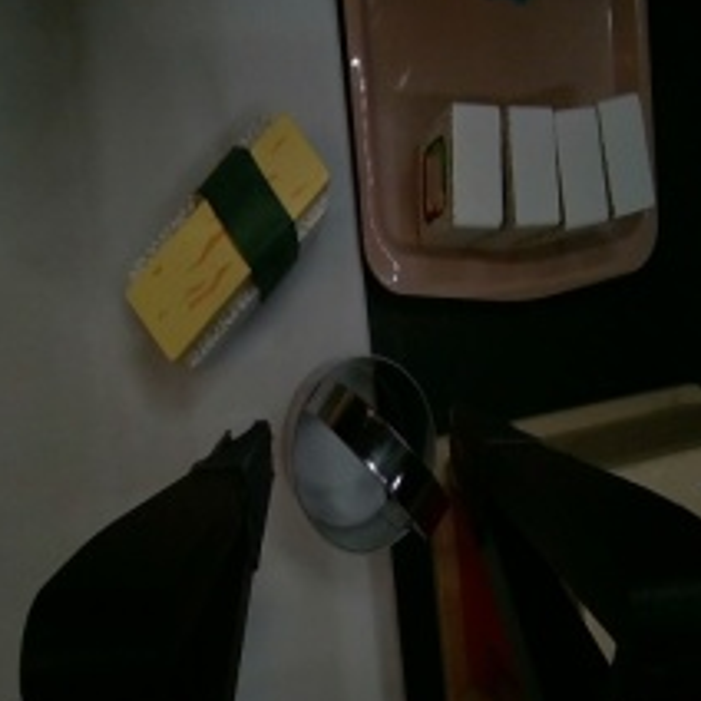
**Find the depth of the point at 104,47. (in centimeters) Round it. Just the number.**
22

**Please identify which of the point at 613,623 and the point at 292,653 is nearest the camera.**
point at 613,623

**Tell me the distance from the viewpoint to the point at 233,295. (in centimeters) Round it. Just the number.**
19

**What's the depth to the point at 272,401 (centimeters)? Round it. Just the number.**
22

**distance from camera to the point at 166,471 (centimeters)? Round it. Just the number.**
21

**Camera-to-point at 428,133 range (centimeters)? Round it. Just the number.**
24

